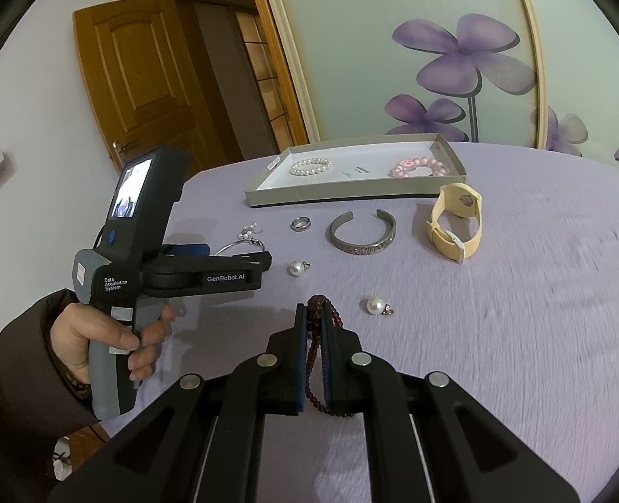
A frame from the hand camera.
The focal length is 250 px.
[request] Estimate the camera's range to the box lid at (337, 194). Reply in plain English.
[reply] From the look of it, the box lid at (337, 194) is 319 millimeters from the camera.
[request] How far off is the surface at (335, 440) from the surface at (354, 430)? Reply in plain English.
[reply] Straight-line distance, the surface at (354, 430) to the surface at (335, 440): 13 millimeters.
